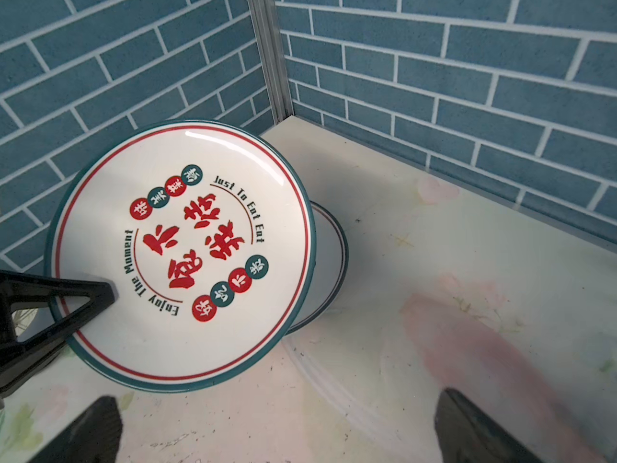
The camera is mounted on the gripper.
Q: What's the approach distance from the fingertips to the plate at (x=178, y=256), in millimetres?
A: Around 151 millimetres.
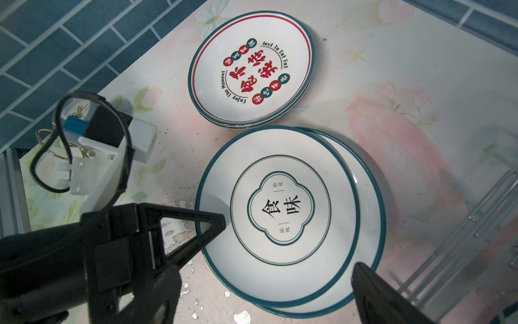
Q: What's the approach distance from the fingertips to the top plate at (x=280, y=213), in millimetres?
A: Around 113 millimetres.
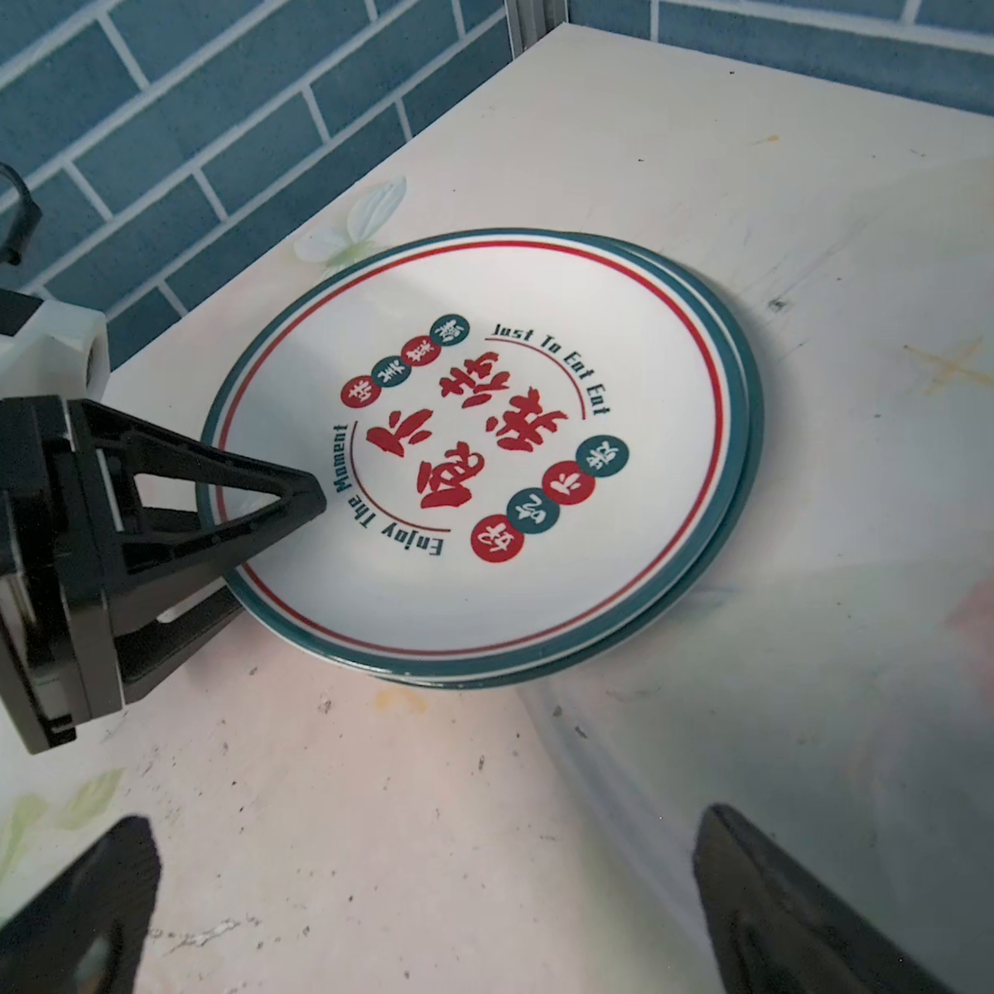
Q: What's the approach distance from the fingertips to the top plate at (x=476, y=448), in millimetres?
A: Around 155 millimetres.
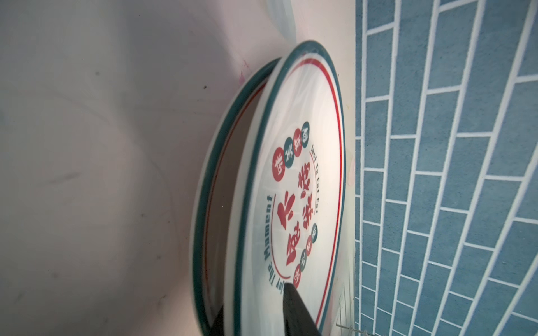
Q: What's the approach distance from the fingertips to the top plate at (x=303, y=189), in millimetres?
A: Around 83 millimetres.
